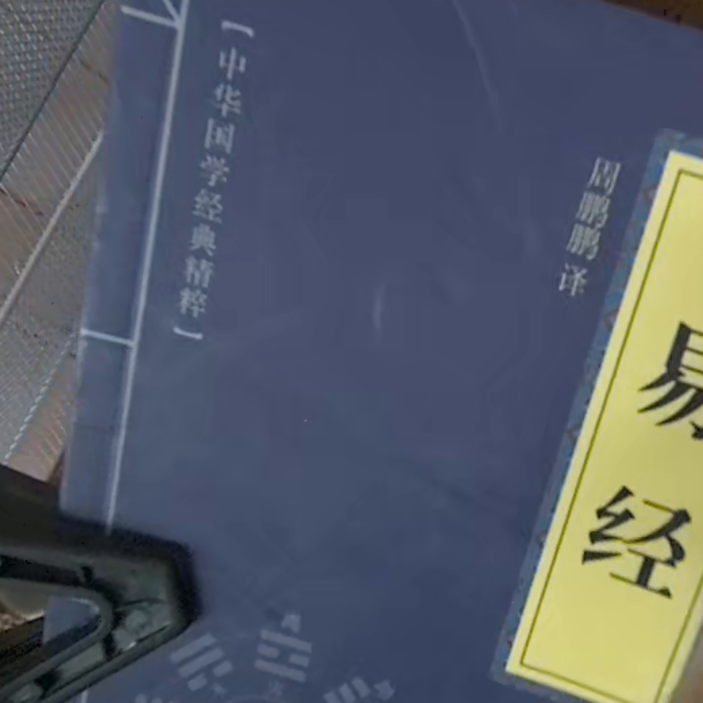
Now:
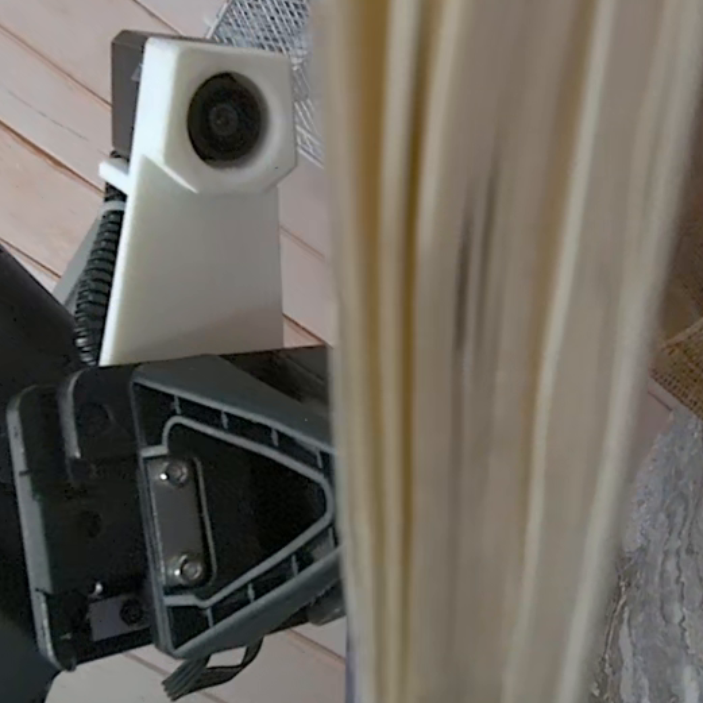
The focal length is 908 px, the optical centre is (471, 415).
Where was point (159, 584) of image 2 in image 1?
moved
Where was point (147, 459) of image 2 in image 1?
moved
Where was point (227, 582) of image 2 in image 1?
moved
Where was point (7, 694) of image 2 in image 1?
moved
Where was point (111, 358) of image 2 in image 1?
moved
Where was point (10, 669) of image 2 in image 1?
moved
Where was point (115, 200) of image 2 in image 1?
moved
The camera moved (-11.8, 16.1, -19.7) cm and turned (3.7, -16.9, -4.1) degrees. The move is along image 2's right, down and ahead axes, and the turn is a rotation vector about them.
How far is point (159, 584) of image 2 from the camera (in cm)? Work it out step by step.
In image 1: it moved, so can't triangulate
Estimated depth: about 20.2 cm
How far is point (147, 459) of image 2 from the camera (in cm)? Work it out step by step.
In image 1: it moved, so can't triangulate
Estimated depth: about 20.4 cm
